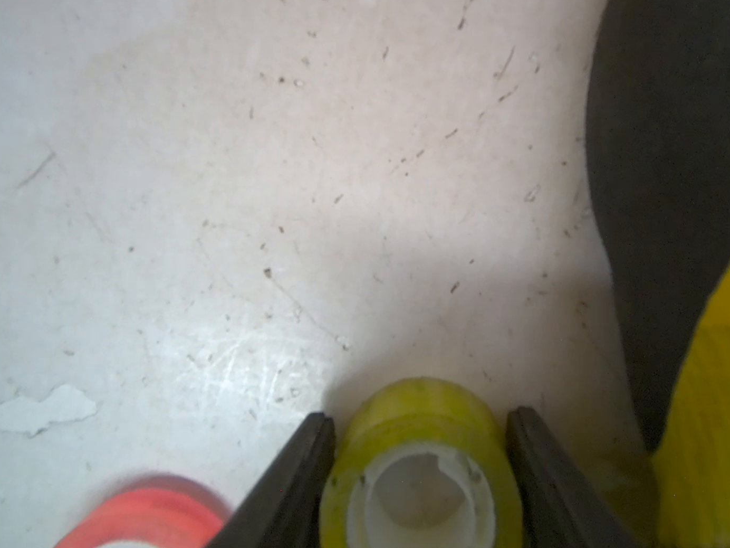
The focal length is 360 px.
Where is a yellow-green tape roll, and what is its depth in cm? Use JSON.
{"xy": [425, 428], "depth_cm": 7.9}
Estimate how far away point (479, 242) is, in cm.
9.6
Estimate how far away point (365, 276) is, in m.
0.097
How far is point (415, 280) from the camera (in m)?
0.097
